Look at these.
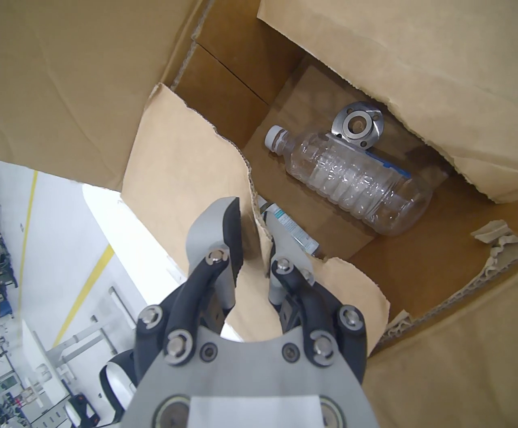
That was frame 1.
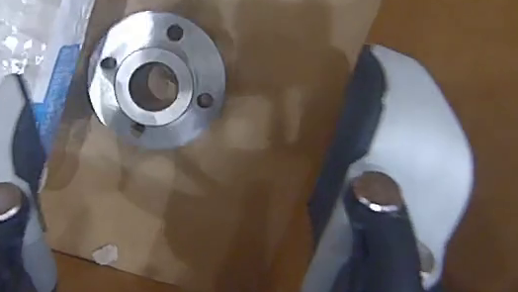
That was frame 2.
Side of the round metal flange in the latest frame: left.
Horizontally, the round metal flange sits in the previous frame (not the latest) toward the right.
